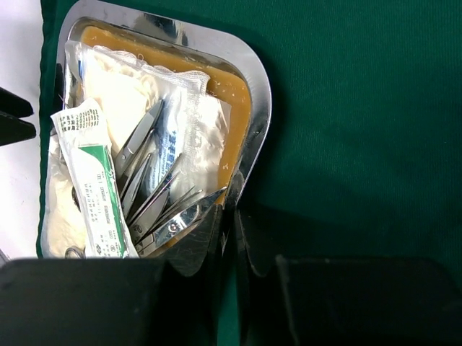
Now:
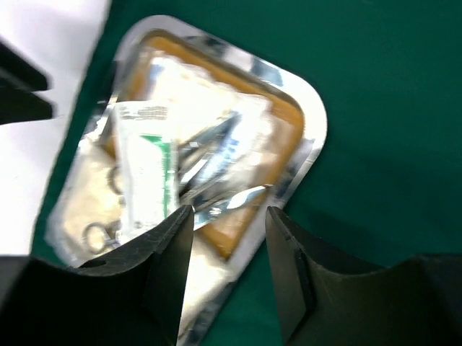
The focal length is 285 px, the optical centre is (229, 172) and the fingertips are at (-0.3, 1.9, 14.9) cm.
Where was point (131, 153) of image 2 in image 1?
[76, 169]
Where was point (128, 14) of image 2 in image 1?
[60, 7]
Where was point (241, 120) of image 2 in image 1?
[172, 109]
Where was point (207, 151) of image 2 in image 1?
[146, 155]
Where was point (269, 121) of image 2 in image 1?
[208, 104]
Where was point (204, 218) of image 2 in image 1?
[165, 234]
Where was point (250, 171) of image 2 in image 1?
[197, 173]
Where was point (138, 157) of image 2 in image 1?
[83, 172]
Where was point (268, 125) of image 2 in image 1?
[208, 109]
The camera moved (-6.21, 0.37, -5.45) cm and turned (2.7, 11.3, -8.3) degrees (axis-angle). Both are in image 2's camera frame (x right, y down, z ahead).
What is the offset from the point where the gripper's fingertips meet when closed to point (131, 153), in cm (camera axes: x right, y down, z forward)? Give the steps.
Same point in image 1: (76, 169)
Lens distortion: small
Corrected for the turn = (76, 169) rotated by (-2.7, -11.3, 8.3) degrees = (-4, 153)
Disparity in x = -4 - 131 = -135 px
Pixels from centre = -4 - 229 = -233 px
Depth = (focal length · move right - pixels from centre · move ahead) / disparity = (285 · (-6.21) - (-233) · (-5.45)) / (-135) = (-1769.85 - 1269.85) / (-135) = -3039.7 / (-135) = 22.5 cm
Right of the camera = (x - centre x) · depth / focal length = (131 - 229) · 22.5 / 285 = -7.7 cm
Down from the camera = (y - centre y) · depth / focal length = (153 - 172) · 22.5 / 285 = -1.5 cm
From the fingertips = (right, down, depth) - fingertips = (-7.7, -1.5, 22.5) - (-0.3, 1.9, 14.9) = (-7.4, -3.4, 7.6) cm
Is that point where the fingertips would close? no
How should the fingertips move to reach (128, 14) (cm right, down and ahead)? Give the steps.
Same point in image 1: (60, 7)
Lens distortion: small
Corrected for the turn = (60, 7) rotated by (-2.7, -11.3, 8.3) degrees = (10, -27)
Disparity in x = 10 - 128 = -118 px
Pixels from centre = 10 - 229 = -219 px
Depth = (focal length · move right - pixels from centre · move ahead) / disparity = (285 · (-6.21) - (-219) · (-5.45)) / (-118) = (-1769.85 - 1193.55) / (-118) = -2963.4 / (-118) = 25.1 cm
Right of the camera ≈ -9.0 cm
Down from the camera ≈ -14.1 cm
From the fingertips = (right, down, depth) - fingertips = (-9.0, -14.1, 25.1) - (-0.3, 1.9, 14.9) = (-8.7, -16.0, 10.2) cm
Is that point where the fingertips would close? no
